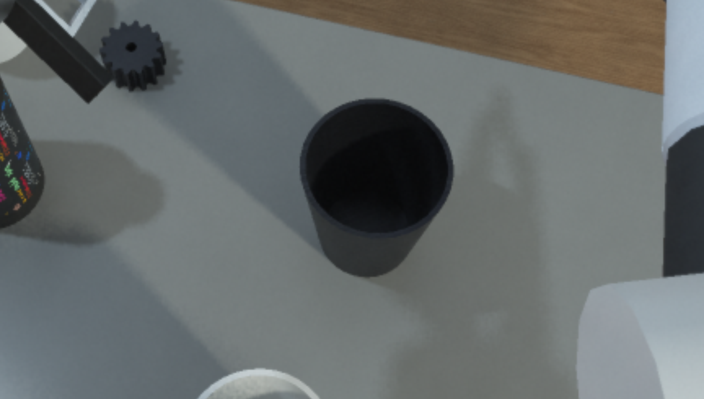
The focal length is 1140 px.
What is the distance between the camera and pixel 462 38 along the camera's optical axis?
181.3 centimetres

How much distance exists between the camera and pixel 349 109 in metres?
0.608

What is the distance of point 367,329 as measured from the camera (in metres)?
0.656

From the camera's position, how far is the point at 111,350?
645 mm

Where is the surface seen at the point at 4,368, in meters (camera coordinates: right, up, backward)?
(-0.192, -0.093, -0.638)

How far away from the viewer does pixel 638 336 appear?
259mm

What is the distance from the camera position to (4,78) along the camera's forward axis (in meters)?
0.708

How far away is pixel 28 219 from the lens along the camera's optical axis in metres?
0.673

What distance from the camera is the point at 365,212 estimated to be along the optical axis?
68.0cm

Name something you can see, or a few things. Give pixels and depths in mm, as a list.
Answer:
- gear [132,56]: 693 mm

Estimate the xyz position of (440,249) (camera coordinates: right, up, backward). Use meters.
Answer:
(0.053, -0.030, -0.678)
